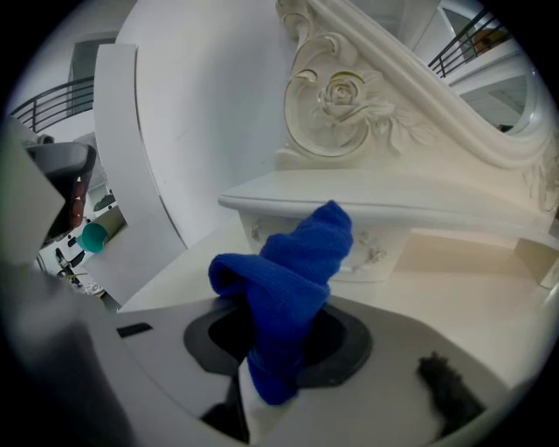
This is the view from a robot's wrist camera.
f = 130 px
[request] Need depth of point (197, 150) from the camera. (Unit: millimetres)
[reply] Estimated at 318 mm.
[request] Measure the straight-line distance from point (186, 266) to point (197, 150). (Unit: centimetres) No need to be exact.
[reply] I'd say 33 cm.
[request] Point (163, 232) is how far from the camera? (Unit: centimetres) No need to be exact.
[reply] That's 67 cm.
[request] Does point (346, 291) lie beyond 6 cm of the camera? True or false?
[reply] True.
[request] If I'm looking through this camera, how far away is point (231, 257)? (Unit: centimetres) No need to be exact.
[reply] Estimated at 8 cm.
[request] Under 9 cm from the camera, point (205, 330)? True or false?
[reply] True.
